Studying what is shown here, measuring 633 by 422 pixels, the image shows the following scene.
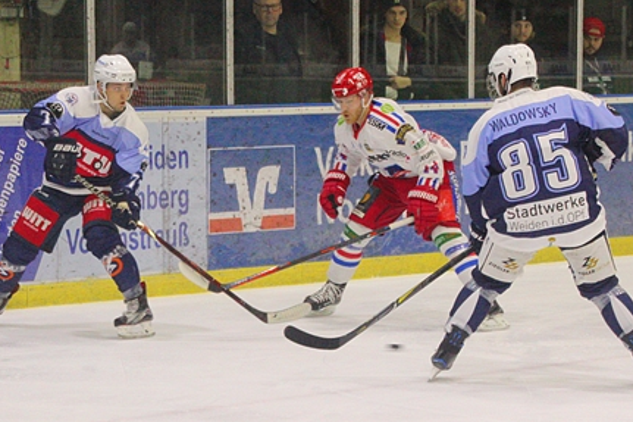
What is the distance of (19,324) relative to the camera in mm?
11461

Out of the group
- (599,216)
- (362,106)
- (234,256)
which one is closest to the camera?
(599,216)

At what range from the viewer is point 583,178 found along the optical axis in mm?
8648

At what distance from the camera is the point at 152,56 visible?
14.4 m

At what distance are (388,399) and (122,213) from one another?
87.1 inches

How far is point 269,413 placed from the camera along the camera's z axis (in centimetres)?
845

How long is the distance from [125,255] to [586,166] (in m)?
2.62

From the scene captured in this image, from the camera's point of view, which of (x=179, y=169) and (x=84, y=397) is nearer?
(x=84, y=397)

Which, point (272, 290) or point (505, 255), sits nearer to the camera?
point (505, 255)

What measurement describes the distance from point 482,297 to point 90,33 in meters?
5.26

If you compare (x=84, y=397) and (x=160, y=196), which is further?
(x=160, y=196)

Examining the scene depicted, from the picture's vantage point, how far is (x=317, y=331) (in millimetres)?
11311

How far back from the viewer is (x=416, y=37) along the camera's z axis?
1587 cm

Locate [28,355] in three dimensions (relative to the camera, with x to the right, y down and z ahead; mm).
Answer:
(-1073, 536, 10226)

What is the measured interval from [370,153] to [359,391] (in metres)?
2.34

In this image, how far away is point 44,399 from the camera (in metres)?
8.82

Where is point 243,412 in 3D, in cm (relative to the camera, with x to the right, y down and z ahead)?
(-23, 62, 849)

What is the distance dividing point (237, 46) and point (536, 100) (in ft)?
20.4

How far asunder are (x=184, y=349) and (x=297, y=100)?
15.4 feet

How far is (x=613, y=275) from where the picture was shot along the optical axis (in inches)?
344

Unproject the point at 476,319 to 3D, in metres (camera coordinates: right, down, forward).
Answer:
(0.53, 0.36, 9.06)

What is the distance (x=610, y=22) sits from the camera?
56.1ft

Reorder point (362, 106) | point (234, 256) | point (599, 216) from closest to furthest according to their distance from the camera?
point (599, 216) < point (362, 106) < point (234, 256)
